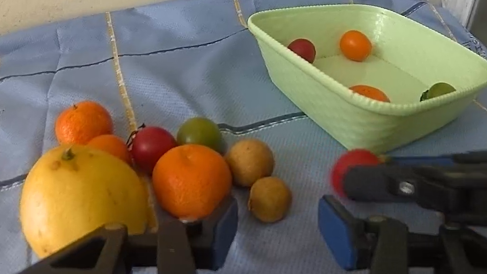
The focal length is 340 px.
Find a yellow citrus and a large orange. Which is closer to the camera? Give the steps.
Yellow citrus: at (84, 199), depth: about 11.8 cm
Large orange: at (192, 181), depth: about 16.2 cm
Comparison: 11.8 < 16.2
Answer: yellow citrus
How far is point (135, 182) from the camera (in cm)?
14.4
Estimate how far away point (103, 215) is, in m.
0.12
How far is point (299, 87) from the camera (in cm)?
24.2
